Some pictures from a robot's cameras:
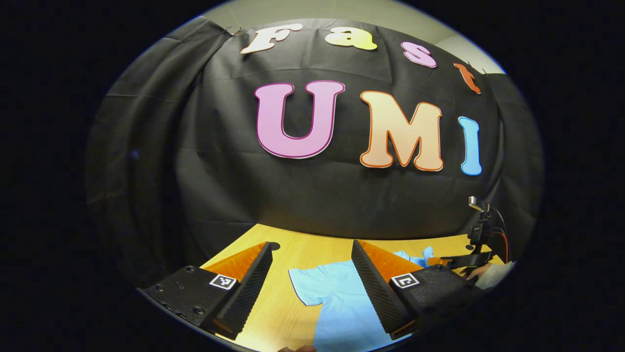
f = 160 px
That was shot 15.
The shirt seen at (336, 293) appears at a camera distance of 0.271 metres.
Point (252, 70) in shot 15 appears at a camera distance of 0.465 metres.
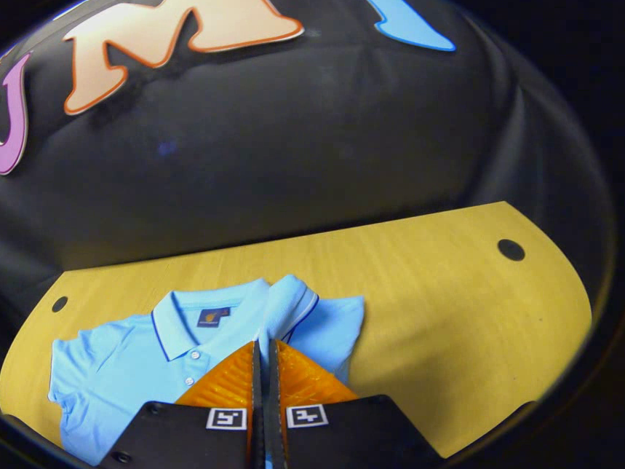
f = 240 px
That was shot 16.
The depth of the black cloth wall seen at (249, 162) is 0.278 metres.
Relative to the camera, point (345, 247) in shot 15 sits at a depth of 0.479 metres.
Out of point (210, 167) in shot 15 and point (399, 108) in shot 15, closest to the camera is point (399, 108) in shot 15.
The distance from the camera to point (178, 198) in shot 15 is 0.539 metres.
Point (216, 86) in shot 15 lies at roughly 0.476 metres from the camera.
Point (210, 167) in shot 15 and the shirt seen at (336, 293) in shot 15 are 0.633 metres apart.
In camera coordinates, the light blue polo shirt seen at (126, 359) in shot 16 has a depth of 0.169 metres.
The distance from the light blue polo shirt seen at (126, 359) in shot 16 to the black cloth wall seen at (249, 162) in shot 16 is 0.326 metres.
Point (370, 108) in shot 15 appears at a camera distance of 0.429 metres.
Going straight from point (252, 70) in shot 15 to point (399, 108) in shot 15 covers 0.597 metres.
